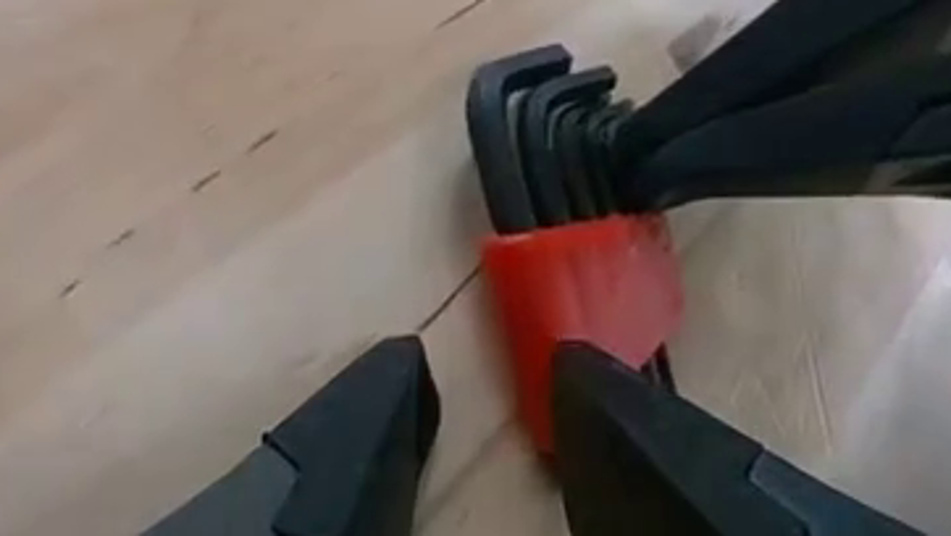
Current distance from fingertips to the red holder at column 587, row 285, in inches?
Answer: 0.8
